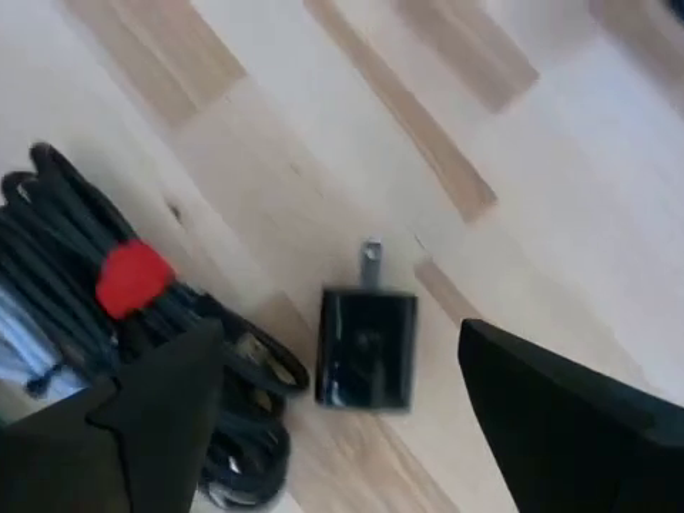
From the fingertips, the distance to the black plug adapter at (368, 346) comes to 38 millimetres.
